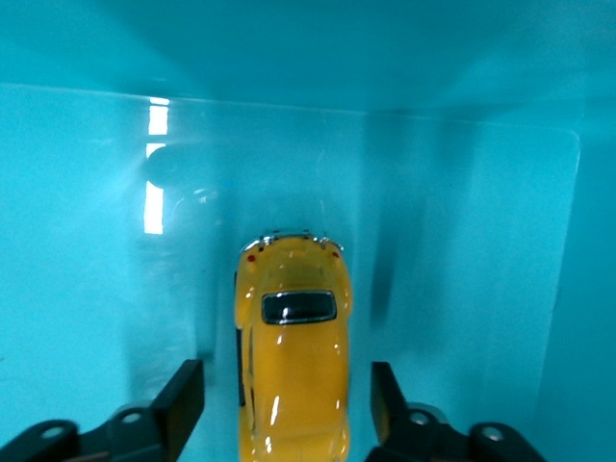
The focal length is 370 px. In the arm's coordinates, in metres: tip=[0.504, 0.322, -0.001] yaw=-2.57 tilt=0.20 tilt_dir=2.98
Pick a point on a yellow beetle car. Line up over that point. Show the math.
Yellow beetle car: pixel (294, 297)
Where the gripper would land: (287, 376)
Gap right in the image ≈ 0.001 m
Gap up in the image ≈ 0.048 m
Image right, in the arm's axes = (cos(yaw), sin(yaw)) = (cos(-2.57), sin(-2.57)) = (-0.841, -0.541)
Image up, in the arm's axes = (-sin(yaw), cos(yaw)) = (0.541, -0.841)
Move = gap right * image right + gap up * image up = 0.001 * (-0.841, -0.541) + 0.048 * (0.541, -0.841) = (0.025, -0.041) m
Goal = tip + move = (0.504, 0.322) + (0.025, -0.041) = (0.529, 0.281) m
Distance to move = sqrt(0.025^2 + (-0.041)^2) = 0.048 m
Already lined up (within 0.02 m)? 0.048 >= 0.02, so no
